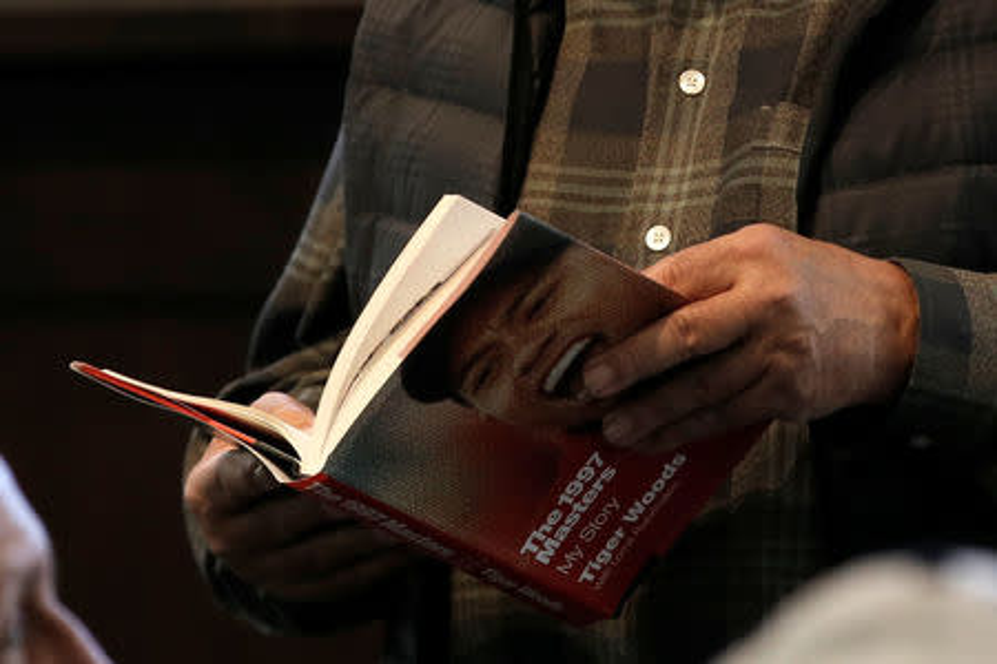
estimated depth of the book located at 490,415	1.53 metres
